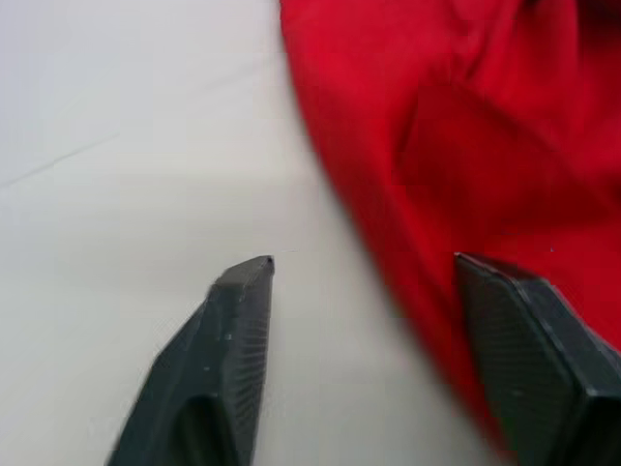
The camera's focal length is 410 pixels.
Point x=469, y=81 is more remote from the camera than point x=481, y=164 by 2.6 centimetres.
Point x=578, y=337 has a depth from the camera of 6.0 centimetres.
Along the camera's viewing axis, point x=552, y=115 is 11.5 centimetres out.
